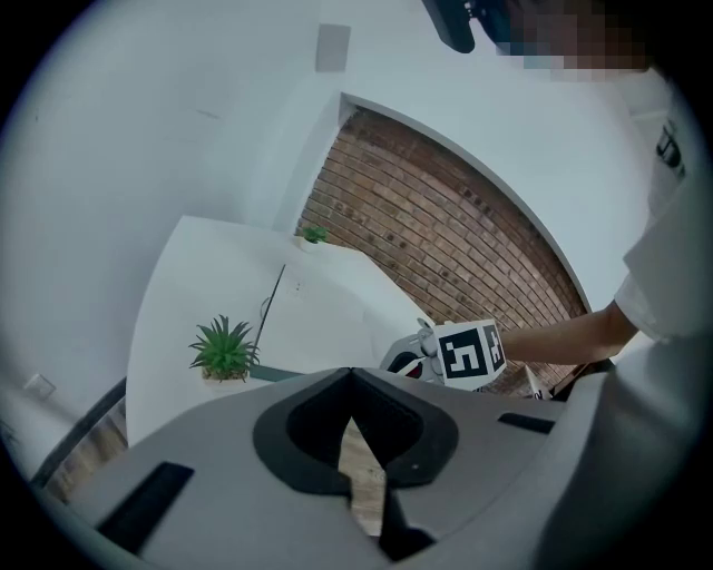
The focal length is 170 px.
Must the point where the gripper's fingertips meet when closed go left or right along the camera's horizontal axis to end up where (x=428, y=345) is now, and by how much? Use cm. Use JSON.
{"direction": "right", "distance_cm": 8.6}

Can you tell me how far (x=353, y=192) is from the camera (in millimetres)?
810

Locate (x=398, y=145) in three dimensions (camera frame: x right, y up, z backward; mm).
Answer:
(212, 696, -680)

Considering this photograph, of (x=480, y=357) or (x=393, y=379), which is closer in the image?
(x=393, y=379)

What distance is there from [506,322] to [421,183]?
1039 mm

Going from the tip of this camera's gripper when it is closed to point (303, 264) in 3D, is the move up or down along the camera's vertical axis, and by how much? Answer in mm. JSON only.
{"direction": "up", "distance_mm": 116}

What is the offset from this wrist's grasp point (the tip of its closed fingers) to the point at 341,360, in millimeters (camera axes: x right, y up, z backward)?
(-33, -79, -171)

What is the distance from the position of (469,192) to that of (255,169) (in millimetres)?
1024

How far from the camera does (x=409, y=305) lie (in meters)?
0.652

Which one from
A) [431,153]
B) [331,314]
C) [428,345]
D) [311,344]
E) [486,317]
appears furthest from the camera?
[486,317]

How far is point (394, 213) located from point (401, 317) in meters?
0.555

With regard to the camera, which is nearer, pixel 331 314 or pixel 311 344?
pixel 311 344

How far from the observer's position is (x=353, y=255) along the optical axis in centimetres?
78.9

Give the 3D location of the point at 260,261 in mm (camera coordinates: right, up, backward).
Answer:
(-241, 62, -391)

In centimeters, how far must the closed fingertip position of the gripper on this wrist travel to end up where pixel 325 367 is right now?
17.6

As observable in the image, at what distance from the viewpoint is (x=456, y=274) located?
0.867 metres

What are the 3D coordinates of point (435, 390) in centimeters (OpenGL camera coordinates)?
(3.6, -4.8, -6.6)

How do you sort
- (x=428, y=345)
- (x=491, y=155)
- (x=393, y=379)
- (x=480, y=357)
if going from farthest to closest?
(x=491, y=155), (x=428, y=345), (x=480, y=357), (x=393, y=379)

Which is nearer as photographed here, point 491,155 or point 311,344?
point 311,344

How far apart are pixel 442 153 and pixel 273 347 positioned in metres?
1.023

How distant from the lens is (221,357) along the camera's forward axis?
0.129 m

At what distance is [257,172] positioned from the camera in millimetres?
612

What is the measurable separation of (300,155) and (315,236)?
436mm

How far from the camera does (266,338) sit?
0.791 feet

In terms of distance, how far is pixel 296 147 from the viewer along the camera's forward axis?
0.596 m

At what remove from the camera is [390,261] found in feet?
2.995

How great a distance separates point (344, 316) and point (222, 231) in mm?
430
